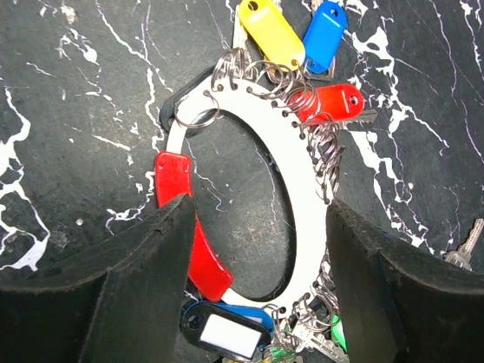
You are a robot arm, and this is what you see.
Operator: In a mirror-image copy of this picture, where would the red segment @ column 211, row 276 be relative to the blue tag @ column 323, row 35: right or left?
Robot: right
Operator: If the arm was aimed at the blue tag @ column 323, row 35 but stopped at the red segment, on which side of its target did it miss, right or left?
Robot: left
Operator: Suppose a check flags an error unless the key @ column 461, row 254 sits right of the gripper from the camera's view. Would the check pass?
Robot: yes
